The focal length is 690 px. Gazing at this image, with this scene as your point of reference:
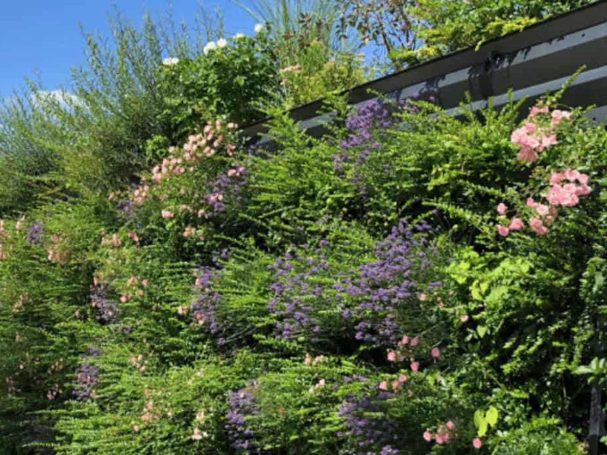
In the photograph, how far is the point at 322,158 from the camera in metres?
3.53

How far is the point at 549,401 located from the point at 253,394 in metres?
1.30

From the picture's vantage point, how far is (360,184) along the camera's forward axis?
3.17 m

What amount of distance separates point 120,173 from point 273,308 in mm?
2563

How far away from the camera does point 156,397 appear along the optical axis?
11.7ft

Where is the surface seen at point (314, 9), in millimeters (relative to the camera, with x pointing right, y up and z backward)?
(85, 1765, -5588)

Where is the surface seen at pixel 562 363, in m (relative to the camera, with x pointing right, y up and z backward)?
(0.83, -0.44, -2.31)

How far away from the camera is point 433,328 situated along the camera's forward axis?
256 cm

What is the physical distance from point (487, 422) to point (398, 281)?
1.95 ft

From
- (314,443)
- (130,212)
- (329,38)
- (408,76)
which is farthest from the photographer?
(329,38)

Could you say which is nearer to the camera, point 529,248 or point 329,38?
point 529,248

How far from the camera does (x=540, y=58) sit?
3042mm

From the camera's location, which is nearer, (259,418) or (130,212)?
(259,418)

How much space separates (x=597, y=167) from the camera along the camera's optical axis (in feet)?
7.86

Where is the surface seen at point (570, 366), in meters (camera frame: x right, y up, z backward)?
(0.84, -0.44, -2.27)

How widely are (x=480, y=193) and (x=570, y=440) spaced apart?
980 millimetres

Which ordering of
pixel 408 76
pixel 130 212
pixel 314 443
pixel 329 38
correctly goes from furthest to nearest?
pixel 329 38
pixel 130 212
pixel 408 76
pixel 314 443

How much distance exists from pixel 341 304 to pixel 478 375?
602 millimetres

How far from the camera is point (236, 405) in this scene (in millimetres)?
3227

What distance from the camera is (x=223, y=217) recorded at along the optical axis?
3944 mm

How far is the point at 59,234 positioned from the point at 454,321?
10.9 ft

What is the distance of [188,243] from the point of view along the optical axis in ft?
13.2

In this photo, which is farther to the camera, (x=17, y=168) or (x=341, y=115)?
(x=17, y=168)
